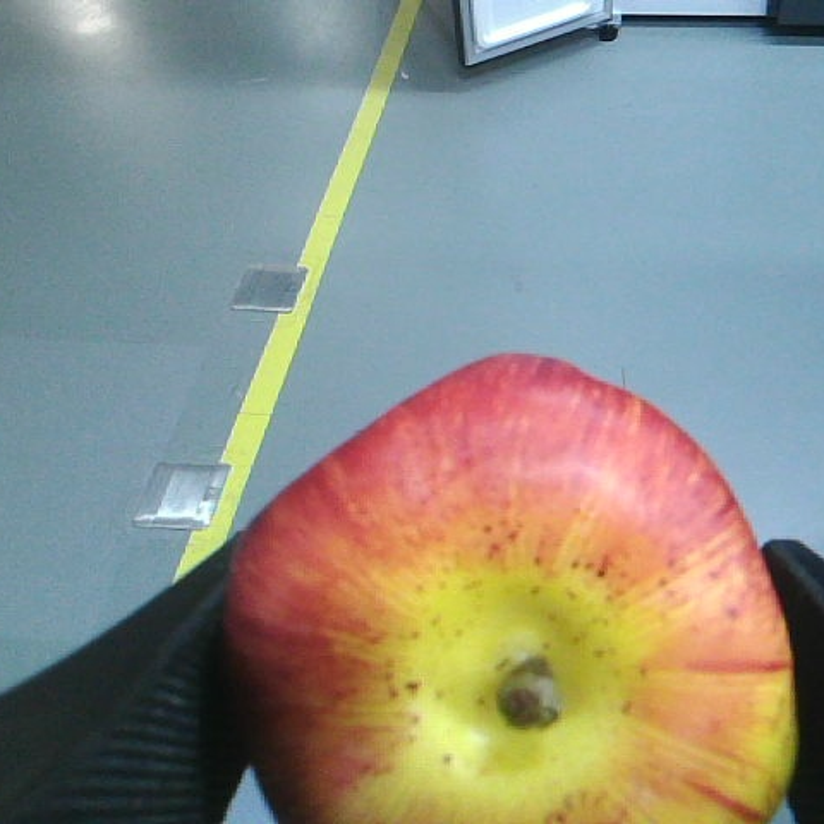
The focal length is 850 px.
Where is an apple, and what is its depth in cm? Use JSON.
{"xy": [503, 613], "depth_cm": 10.0}
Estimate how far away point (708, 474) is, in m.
0.109
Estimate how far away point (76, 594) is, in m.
1.220
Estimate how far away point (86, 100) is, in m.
2.035
